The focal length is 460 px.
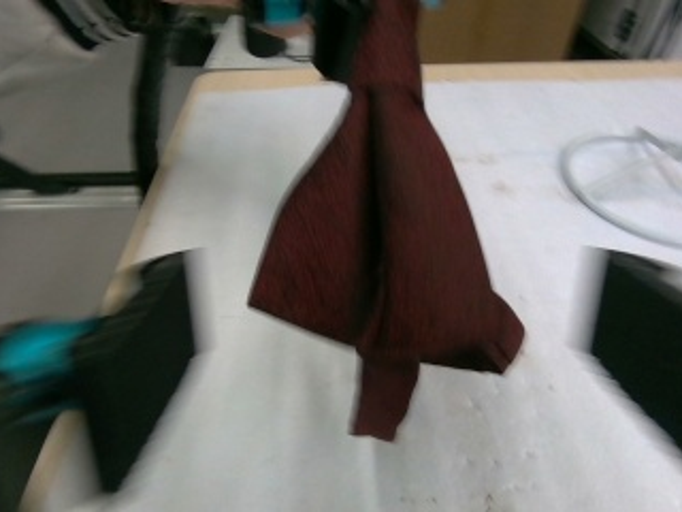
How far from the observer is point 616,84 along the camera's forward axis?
0.459 m

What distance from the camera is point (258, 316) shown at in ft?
0.813

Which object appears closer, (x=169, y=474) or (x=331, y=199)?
(x=331, y=199)

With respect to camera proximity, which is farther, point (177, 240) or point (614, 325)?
point (177, 240)

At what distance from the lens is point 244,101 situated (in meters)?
0.435

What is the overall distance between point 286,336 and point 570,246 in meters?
0.183

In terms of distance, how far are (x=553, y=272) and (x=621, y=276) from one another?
200 millimetres

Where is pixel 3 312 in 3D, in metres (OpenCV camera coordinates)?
(-0.805, 0.135, 1.099)

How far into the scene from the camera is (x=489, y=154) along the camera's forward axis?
1.195ft

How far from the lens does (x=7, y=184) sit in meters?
1.454

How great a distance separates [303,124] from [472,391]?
274 mm

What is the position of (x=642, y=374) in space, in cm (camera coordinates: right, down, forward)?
(5.3, 2.1, 8.0)

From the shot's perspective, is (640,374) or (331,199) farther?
(331,199)

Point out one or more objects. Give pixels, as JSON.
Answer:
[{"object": "bow tie", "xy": [382, 246]}]

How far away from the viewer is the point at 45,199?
1.416 meters

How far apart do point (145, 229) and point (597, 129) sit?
1.214ft

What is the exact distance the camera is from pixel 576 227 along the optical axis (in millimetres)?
299

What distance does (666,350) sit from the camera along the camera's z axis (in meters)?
0.075
